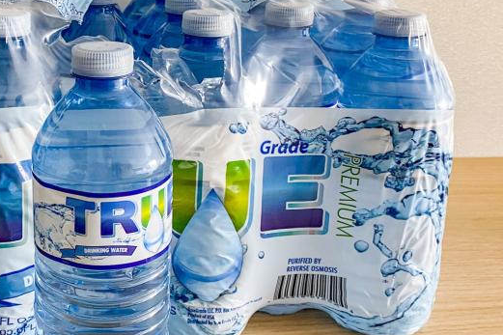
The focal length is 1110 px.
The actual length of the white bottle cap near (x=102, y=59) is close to three centimetres.
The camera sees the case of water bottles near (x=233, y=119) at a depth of sixty-two centimetres.
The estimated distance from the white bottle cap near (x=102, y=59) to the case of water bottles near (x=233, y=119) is nine centimetres.
